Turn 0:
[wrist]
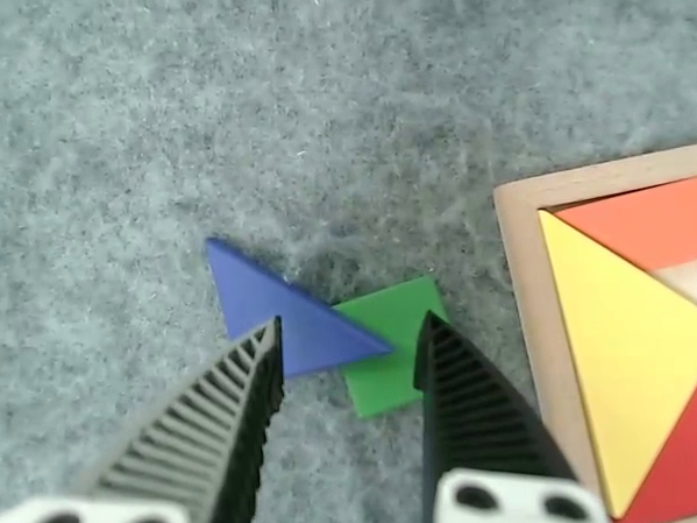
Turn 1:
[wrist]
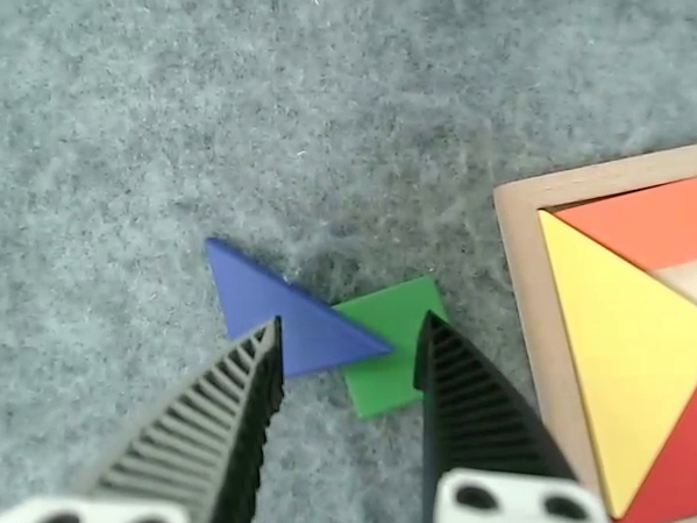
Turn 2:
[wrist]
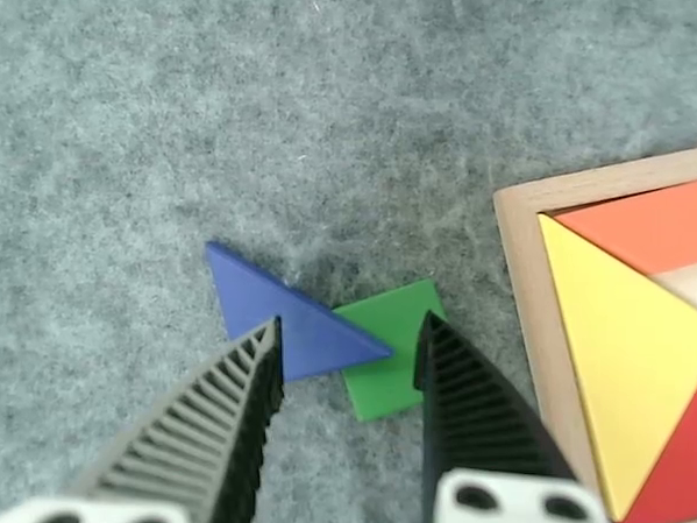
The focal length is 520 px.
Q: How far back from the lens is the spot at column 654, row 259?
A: 16.7 cm
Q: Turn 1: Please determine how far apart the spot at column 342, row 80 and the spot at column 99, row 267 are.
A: 10.2 cm
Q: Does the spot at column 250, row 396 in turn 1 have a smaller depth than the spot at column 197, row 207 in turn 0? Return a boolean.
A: true
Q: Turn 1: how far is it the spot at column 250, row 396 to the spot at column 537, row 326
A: 10.3 cm
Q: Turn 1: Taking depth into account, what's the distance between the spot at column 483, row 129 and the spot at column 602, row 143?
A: 4.0 cm
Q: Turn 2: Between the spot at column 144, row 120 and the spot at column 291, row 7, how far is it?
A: 6.3 cm
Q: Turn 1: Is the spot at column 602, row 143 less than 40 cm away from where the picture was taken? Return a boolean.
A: true
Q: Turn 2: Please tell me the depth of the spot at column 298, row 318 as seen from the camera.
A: 15.5 cm
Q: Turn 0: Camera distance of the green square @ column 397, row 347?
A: 16.0 cm
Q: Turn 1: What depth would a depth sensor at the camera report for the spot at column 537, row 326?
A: 16.6 cm
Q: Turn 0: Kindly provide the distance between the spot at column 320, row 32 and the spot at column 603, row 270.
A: 12.1 cm
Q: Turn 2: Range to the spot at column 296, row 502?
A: 16.8 cm
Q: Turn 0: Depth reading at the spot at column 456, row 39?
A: 18.0 cm
